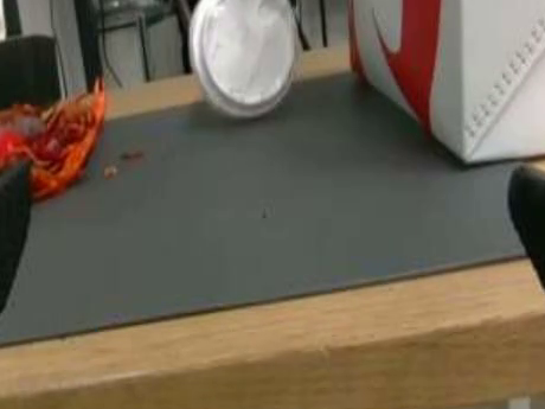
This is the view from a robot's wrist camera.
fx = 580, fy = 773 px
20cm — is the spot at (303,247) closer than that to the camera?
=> no
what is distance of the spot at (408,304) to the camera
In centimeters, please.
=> 19.3cm
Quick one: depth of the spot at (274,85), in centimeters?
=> 45.6cm
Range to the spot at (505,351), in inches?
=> 7.0in
